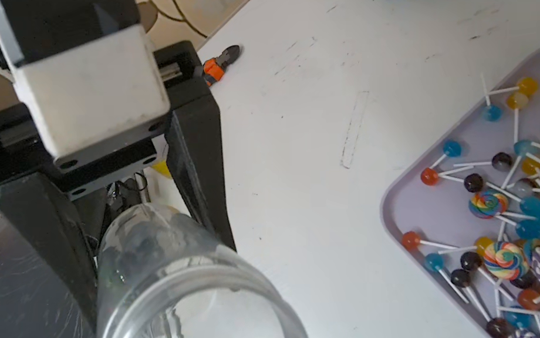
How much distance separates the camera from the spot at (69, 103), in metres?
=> 0.076 metres.
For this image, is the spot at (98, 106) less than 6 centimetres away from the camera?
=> No.
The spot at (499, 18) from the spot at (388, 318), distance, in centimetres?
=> 28.6 centimetres.
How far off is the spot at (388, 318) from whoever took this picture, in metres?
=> 0.371 metres.
